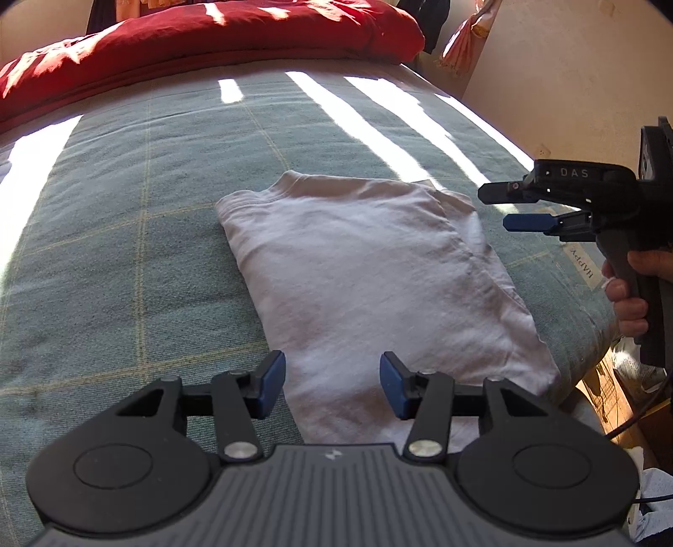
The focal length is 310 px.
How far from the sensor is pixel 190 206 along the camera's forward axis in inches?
10.90

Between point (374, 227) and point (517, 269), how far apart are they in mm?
183

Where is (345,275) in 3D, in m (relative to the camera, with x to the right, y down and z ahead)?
(0.010, -0.004, 0.227)

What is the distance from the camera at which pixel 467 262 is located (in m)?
0.261

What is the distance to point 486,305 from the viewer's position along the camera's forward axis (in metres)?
0.242

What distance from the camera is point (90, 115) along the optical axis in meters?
0.386

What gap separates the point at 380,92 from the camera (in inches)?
22.67

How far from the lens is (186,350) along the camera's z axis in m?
0.196

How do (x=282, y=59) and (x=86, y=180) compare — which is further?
(x=282, y=59)

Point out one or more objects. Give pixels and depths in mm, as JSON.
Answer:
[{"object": "green bed cover", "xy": [125, 235], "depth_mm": 245}, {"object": "red duvet", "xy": [202, 38], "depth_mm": 492}]

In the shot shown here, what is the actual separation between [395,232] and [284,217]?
95 mm

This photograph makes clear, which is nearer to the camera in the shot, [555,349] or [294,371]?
[294,371]

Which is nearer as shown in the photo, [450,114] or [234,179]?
[234,179]

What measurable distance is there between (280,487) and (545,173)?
0.780ft

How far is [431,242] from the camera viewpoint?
0.267 meters

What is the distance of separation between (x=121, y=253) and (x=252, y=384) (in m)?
0.216

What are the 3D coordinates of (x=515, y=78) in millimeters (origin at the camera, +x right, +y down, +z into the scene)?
(962, -1056, 1185)

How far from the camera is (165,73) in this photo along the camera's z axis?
0.499 m
